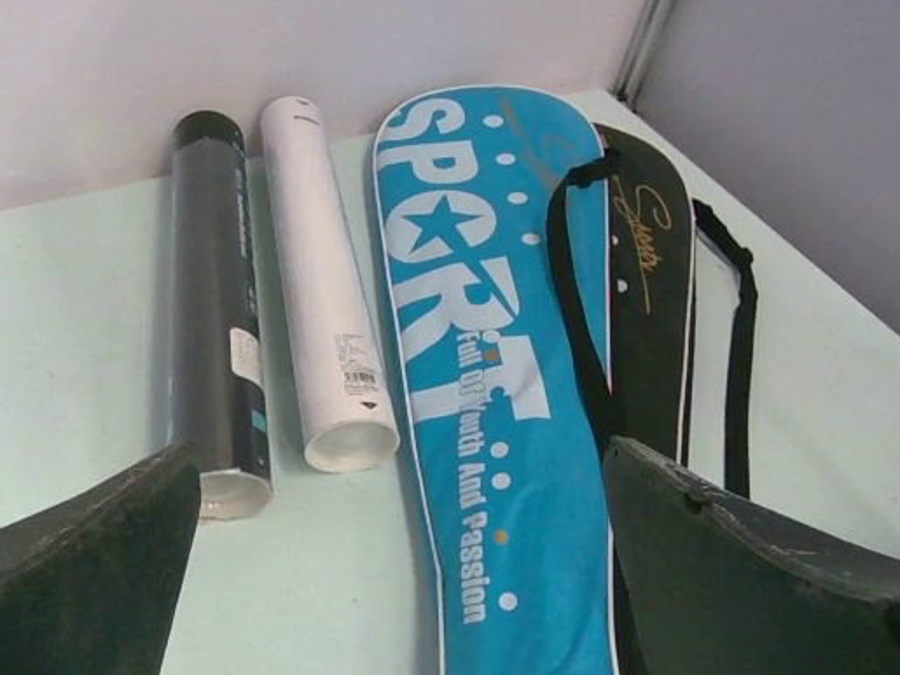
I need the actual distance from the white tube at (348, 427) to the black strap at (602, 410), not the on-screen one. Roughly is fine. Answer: 17 centimeters
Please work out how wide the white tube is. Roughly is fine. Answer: 6 centimeters
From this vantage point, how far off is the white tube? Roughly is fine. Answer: 45 centimeters
